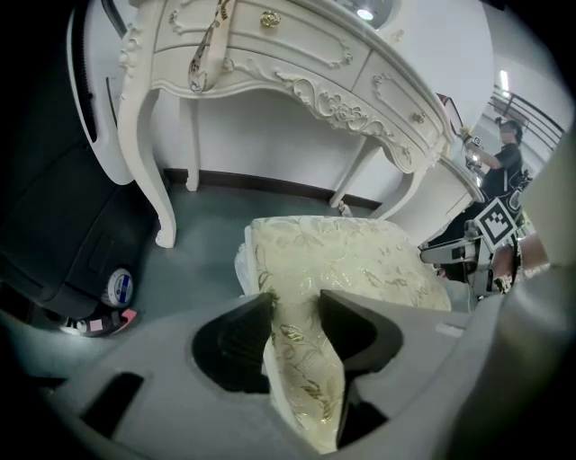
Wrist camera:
Of the two, the spot at (216, 218) and the spot at (278, 200), which is closest to the camera?
[A] the spot at (278, 200) [B] the spot at (216, 218)
B

Of the two, the spot at (310, 199) and the spot at (208, 178), which is closest to the camera?
[A] the spot at (208, 178) [B] the spot at (310, 199)
A

Let me check the distance from the spot at (208, 178) to the spot at (310, 199).
[A] 0.694 m [B] 1.210 m
A

How distant is the spot at (235, 156) from the spot at (216, 218)?
[A] 0.137 m [B] 0.350 m [C] 0.219 m
B

